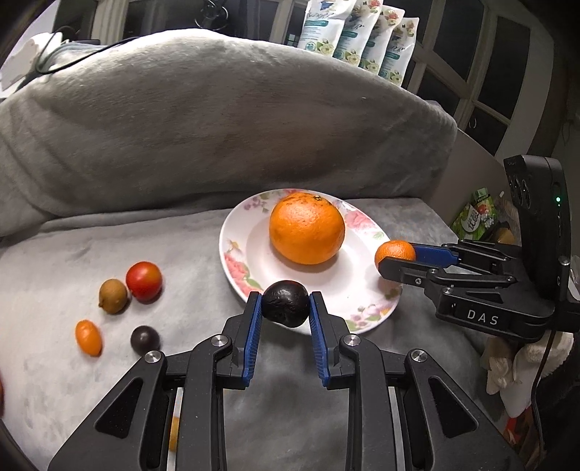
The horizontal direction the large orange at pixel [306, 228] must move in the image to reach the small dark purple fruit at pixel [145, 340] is left.
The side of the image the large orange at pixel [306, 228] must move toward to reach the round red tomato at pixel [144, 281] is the left.
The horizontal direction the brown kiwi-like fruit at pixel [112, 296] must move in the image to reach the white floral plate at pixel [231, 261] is right.
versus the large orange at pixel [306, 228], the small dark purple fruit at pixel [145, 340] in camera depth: closer
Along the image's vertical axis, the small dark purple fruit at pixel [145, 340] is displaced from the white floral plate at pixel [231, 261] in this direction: down.
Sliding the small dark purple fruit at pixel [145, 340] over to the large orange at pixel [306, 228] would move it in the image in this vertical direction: up.
